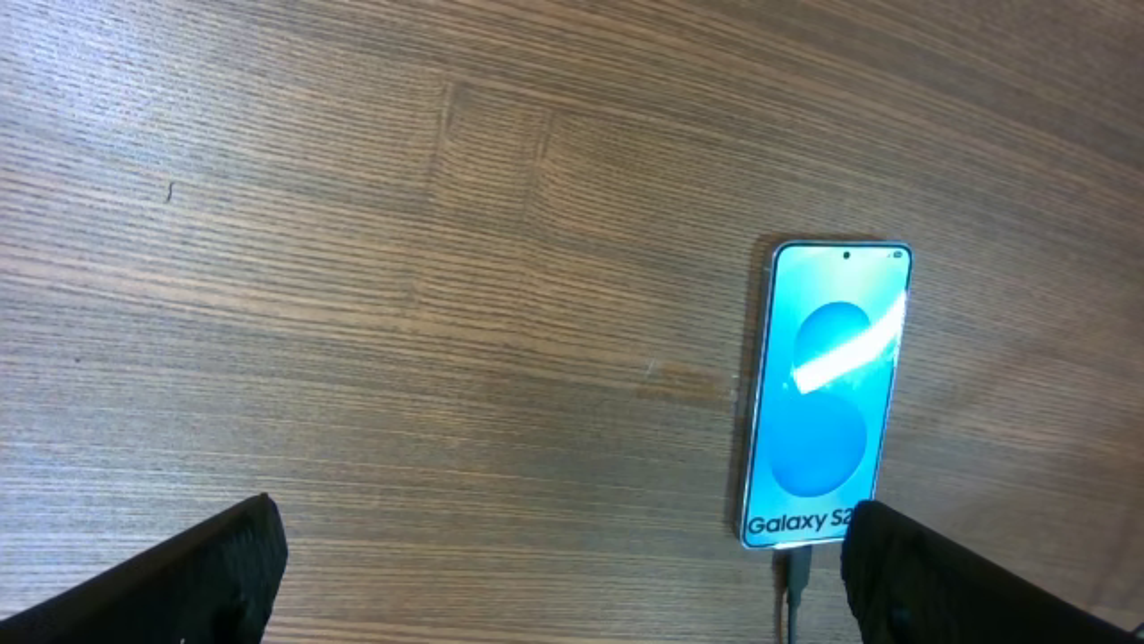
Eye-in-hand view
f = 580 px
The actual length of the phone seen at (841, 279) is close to 5.7 inches.
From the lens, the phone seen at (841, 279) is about 9.9 inches away.
